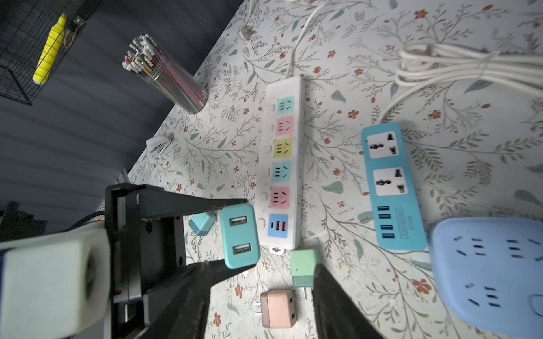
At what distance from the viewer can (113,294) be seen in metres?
0.128

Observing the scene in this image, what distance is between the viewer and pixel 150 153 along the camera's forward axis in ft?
1.980

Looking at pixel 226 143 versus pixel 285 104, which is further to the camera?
pixel 226 143

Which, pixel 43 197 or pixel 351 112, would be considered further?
pixel 43 197

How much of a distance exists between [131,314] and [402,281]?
0.289m

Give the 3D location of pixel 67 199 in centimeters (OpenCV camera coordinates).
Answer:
(-60.3, 10.0, 59.2)

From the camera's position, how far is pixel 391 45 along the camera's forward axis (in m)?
0.333

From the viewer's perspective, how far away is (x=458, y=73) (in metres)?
0.254

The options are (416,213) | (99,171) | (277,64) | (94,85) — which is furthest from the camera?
(99,171)

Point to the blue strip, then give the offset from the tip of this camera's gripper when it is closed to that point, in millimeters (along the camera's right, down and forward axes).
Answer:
[394,188], offset (172, -22, 151)

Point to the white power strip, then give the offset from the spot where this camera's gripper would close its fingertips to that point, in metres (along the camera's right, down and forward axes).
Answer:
[282, 164], offset (0.037, -0.052, 0.240)

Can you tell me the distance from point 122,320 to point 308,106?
376 mm

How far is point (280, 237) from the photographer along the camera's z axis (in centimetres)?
29.8

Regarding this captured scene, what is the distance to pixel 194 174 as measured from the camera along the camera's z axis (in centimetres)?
47.7

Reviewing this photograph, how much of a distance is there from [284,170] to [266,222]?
8.7 centimetres

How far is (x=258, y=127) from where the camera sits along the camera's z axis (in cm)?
42.6

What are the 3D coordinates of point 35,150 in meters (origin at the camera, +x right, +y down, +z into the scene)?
(-0.585, -0.035, 0.493)

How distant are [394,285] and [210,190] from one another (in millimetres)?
359

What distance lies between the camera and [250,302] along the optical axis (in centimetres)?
32.0
